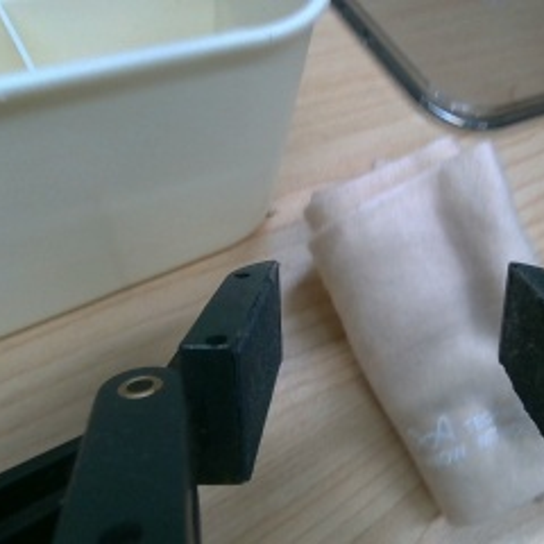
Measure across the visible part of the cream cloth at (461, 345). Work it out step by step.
True size ≈ 9.1 cm
Edges: (386, 163), (527, 502)
Size in pixels = √((527 - 386)² + (502 - 163)²) = 367 px
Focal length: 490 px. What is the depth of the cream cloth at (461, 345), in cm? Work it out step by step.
Distance = focal length · true size / size in pixels = 490 · 9.1 / 367 = 12.1 cm
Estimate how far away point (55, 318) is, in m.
0.132
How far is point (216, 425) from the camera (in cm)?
7.2
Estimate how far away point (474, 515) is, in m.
0.121
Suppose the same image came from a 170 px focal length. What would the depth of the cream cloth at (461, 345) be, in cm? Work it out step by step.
Distance = focal length · true size / size in pixels = 170 · 9.1 / 367 = 4.2 cm
